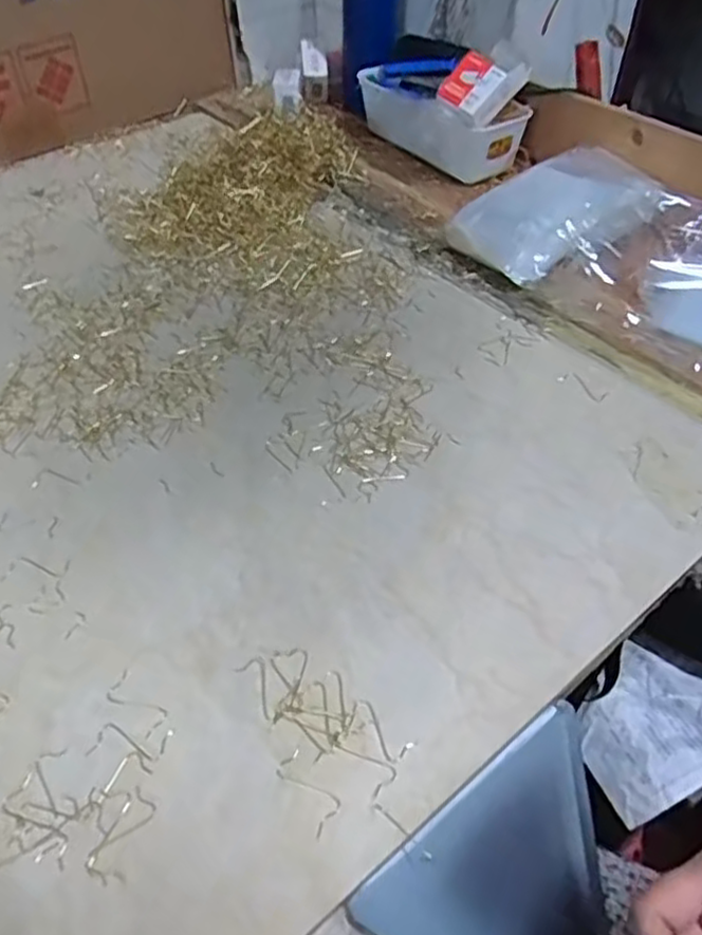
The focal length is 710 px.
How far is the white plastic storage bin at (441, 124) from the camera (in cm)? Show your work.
Edge pixels: (364, 114), (532, 114)
Actual size ≈ 18.1 cm
Size in the image = 532 - 364 = 168 px
Distance = focal length * actual size / size in the image = 710 * 18.1 / 168 = 76.5 cm
